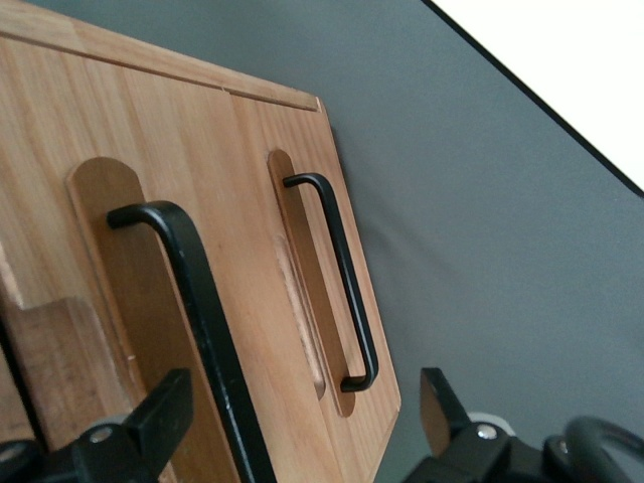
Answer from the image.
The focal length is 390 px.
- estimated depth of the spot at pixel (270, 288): 25cm
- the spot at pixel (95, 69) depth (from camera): 16cm
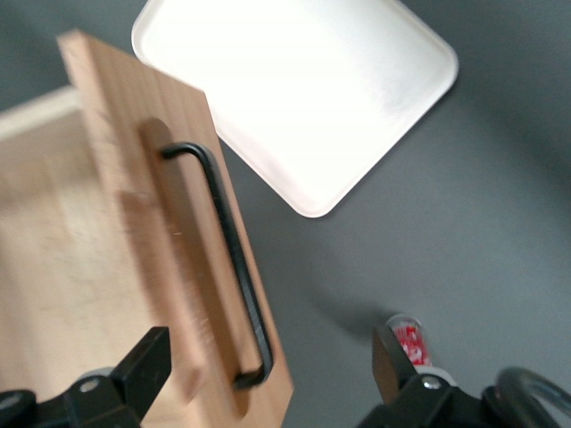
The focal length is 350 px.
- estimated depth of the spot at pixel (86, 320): 31cm
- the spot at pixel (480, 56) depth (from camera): 40cm
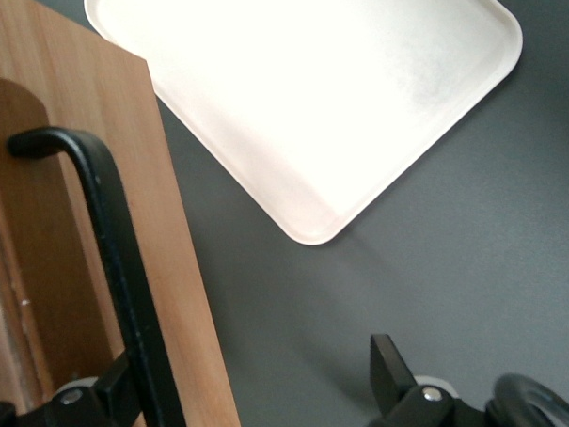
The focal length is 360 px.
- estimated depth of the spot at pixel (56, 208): 14cm
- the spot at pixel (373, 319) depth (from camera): 37cm
